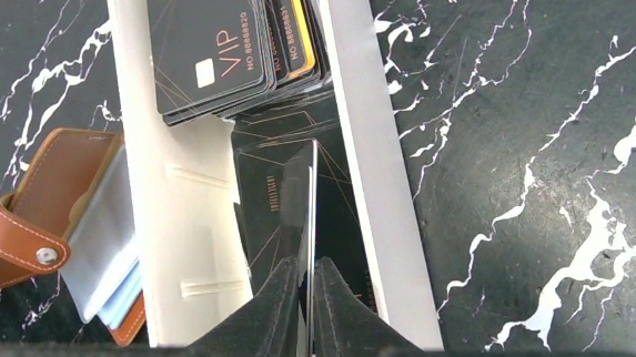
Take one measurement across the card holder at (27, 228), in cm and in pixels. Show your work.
Real size ≈ 10.1 cm
Opposite edges: (3, 288), (77, 130)
Apparent size = √((77 − 3)² + (288 − 130)²) = 174 px
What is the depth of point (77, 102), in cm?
33.5
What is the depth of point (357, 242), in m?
0.18
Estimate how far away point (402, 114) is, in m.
0.24
